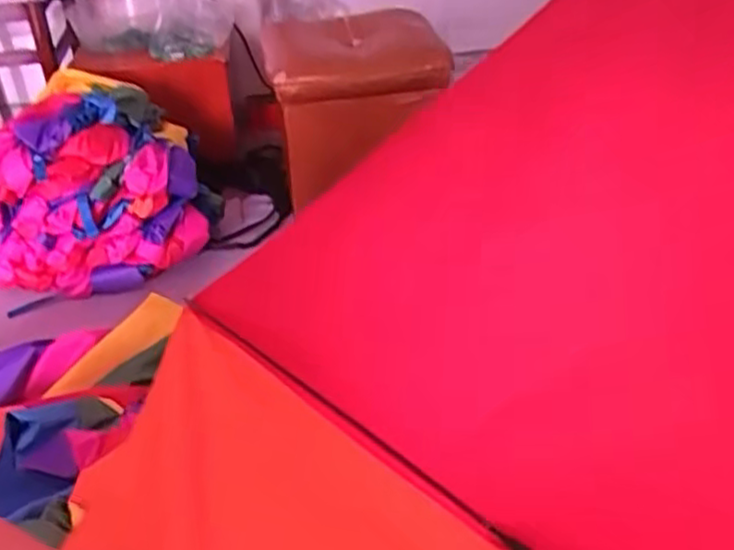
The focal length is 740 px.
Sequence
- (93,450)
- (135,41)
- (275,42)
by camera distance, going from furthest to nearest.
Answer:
(135,41), (275,42), (93,450)

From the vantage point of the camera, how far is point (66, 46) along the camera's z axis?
58.88 inches

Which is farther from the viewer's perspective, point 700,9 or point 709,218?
point 709,218

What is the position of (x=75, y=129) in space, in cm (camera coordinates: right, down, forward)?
(-46.9, -23.4, 116.3)

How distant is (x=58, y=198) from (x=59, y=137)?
3.89 inches

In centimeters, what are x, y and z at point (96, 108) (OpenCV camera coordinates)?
(-44.1, -27.2, 118.1)

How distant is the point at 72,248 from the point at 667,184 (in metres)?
1.045

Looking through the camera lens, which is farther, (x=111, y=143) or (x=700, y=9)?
(x=111, y=143)

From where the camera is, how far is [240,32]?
160.2 cm

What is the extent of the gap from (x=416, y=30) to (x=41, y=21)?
725 millimetres

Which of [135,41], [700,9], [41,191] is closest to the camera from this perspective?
[700,9]

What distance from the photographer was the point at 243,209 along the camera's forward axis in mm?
1475

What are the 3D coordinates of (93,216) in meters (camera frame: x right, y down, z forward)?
(-0.452, -0.097, 1.200)

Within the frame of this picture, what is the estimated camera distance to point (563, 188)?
38.6 cm

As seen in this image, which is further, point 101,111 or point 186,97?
point 186,97

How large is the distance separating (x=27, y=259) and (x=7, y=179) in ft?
0.446

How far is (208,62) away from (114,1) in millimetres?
225

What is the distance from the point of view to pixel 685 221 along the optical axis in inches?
15.31

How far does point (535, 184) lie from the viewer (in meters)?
0.384

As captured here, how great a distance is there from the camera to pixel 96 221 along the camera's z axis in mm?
1196

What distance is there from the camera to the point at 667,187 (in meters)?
0.378

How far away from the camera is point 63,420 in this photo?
2.553ft

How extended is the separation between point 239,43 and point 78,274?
68.1 cm
